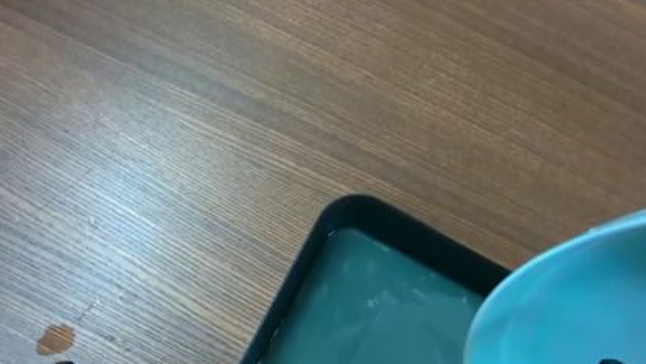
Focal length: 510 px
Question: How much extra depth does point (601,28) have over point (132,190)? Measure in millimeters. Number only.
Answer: 85

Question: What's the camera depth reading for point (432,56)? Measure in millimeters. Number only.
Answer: 363

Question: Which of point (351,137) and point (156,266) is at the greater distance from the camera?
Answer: point (351,137)

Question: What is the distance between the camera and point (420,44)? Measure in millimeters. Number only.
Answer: 365

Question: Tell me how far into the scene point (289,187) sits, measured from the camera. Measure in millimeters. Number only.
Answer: 317

